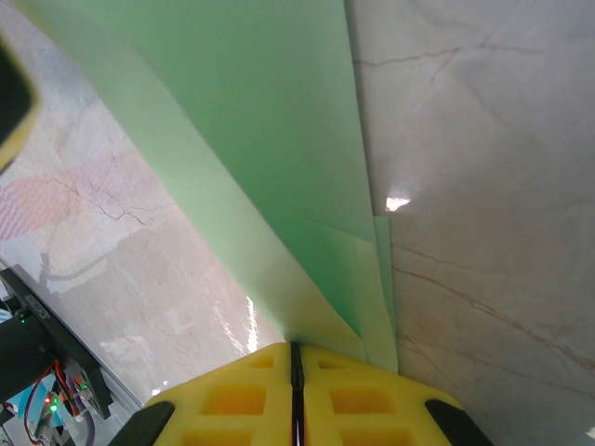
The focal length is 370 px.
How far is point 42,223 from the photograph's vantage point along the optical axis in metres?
0.213

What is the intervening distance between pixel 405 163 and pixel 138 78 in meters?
0.071

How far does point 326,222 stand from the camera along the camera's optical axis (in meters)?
0.068

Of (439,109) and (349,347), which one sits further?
(349,347)

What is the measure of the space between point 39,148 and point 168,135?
0.110 metres

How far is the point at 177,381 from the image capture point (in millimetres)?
169

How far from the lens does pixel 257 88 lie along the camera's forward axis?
66 millimetres

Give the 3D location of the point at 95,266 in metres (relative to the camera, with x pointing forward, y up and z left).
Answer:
(0.179, -0.021, 0.098)

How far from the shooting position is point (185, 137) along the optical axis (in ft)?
0.283

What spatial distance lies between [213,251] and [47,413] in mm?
360

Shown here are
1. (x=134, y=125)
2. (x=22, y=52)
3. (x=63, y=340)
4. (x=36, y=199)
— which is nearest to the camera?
(x=134, y=125)

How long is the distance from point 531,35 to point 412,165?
2.1 centimetres

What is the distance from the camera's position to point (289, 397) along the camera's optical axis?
6.4cm

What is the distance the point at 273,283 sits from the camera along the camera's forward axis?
87 millimetres

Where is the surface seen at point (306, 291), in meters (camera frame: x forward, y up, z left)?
(0.080, -0.015, -0.003)

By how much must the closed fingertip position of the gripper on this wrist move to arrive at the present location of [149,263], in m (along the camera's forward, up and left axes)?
(0.041, 0.021, 0.054)

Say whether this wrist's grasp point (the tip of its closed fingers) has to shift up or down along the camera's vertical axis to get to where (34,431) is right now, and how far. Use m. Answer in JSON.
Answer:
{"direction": "down", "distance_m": 0.147}

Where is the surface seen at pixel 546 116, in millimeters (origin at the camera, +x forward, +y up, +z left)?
(42, 12, -29)

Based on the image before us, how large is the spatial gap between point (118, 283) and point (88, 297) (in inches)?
2.50

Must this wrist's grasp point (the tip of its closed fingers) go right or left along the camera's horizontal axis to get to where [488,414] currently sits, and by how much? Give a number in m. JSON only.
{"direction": "right", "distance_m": 0.033}

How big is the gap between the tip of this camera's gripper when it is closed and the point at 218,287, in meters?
0.033

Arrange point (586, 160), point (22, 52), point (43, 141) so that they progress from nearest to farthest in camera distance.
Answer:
point (586, 160) → point (22, 52) → point (43, 141)

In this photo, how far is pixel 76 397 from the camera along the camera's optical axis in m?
0.332

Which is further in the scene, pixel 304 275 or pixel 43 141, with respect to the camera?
pixel 43 141

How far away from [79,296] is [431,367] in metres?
0.228

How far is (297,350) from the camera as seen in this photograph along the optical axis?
0.083 metres
